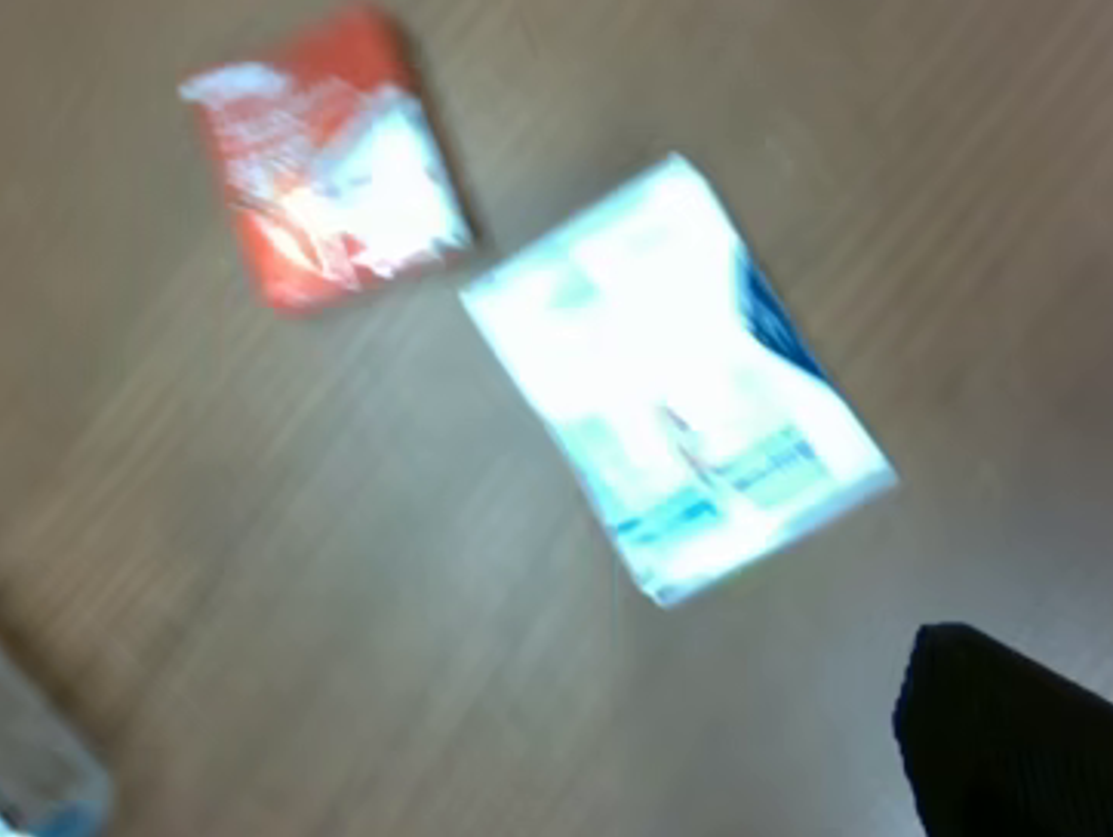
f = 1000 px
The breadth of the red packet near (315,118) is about 0.070 m.
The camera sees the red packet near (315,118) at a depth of 0.333 m.
